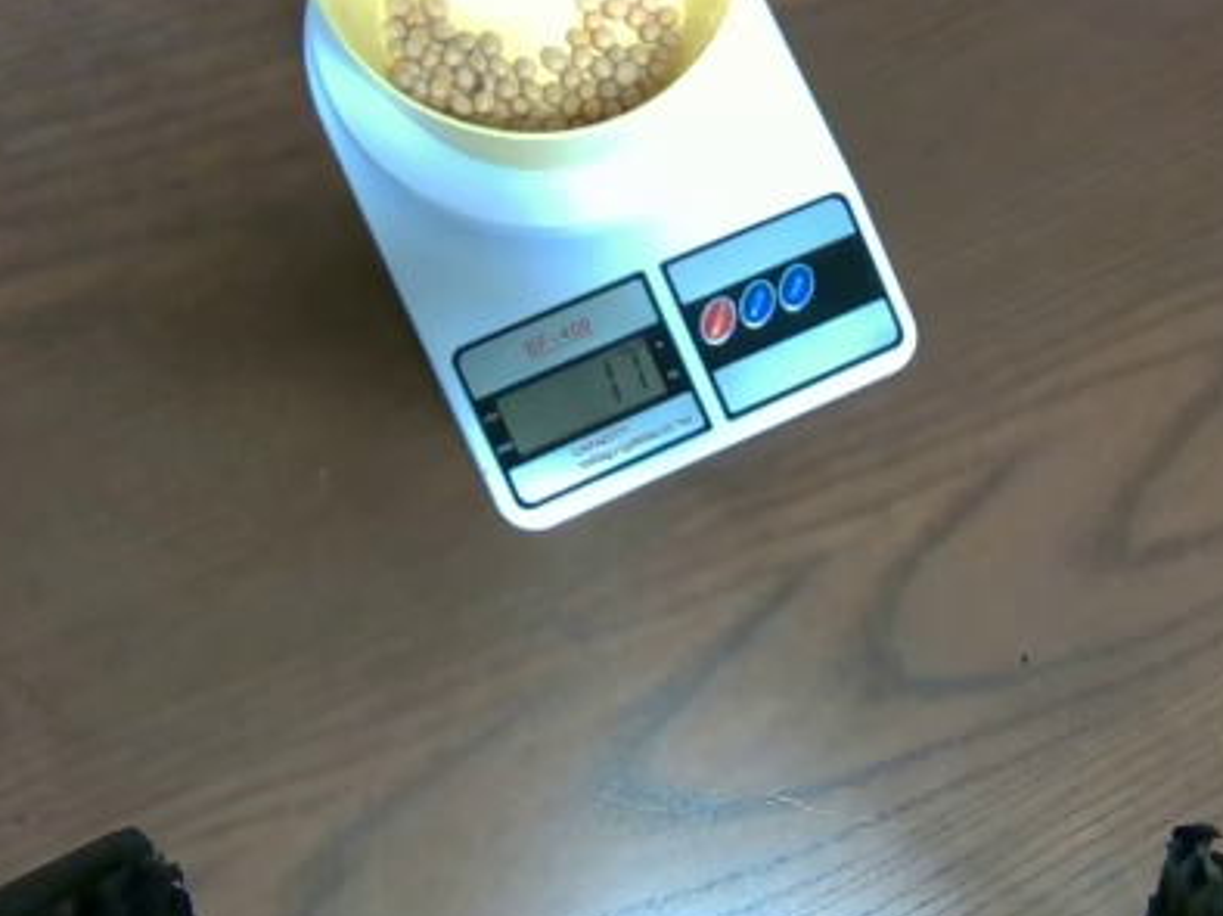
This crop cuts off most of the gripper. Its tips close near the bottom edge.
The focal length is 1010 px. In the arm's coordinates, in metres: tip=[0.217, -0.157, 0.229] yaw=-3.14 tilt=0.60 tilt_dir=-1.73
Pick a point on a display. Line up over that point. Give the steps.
Display: at (600, 389)
Going straight down, the gripper lands at: (591, 755)
Gap right in the image ≈ -0.001 m
Gap up in the image ≈ 0.116 m
Image right, in the arm's axes = (cos(yaw), sin(yaw)) = (cos(-3.14), sin(-3.14)) = (-1.000, -0.002)
Image up, in the arm's axes = (-sin(yaw), cos(yaw)) = (0.002, -1.000)
Move = gap right × image right + gap up × image up = -0.001 × (-1.000, -0.002) + 0.116 × (0.002, -1.000) = (0.001, -0.116) m
Target = tip + move = (0.217, -0.157) + (0.001, -0.116) = (0.218, -0.273) m
Distance to move = √(0.001² + (-0.116)²) = 0.116 m
Lined up before the move (within 0.02 m)? 0.116 ≥ 0.02, so no
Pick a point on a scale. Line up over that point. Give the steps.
Scale: at (650, 290)
Going straight down, the gripper lands at: (591, 755)
Gap right in the image ≈ 0.014 m
Gap up in the image ≈ 0.149 m
Image right, in the arm's axes = (cos(yaw), sin(yaw)) = (cos(-3.14), sin(-3.14)) = (-1.000, -0.002)
Image up, in the arm's axes = (-sin(yaw), cos(yaw)) = (0.002, -1.000)
Move = gap right × image right + gap up × image up = 0.014 × (-1.000, -0.002) + 0.149 × (0.002, -1.000) = (-0.014, -0.149) m
Target = tip + move = (0.217, -0.157) + (-0.014, -0.149) = (0.203, -0.306) m
Distance to move = √((-0.014)² + (-0.149)²) = 0.150 m
Lined up before the move (within 0.02 m)? 0.150 ≥ 0.02, so no
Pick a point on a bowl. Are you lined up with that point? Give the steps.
Bowl: at (588, 144)
Going straight down, the gripper lands at: (591, 755)
Gap right in the image ≈ -0.008 m
Gap up in the image ≈ 0.169 m
Image right, in the arm's axes = (cos(yaw), sin(yaw)) = (cos(-3.14), sin(-3.14)) = (-1.000, -0.002)
Image up, in the arm's axes = (-sin(yaw), cos(yaw)) = (0.002, -1.000)
Move = gap right × image right + gap up × image up = -0.008 × (-1.000, -0.002) + 0.169 × (0.002, -1.000) = (0.008, -0.169) m
Target = tip + move = (0.217, -0.157) + (0.008, -0.169) = (0.225, -0.326) m
Distance to move = √(0.008² + (-0.169)²) = 0.169 m
Lined up (within 0.02 m)? 0.169 ≥ 0.02, so no
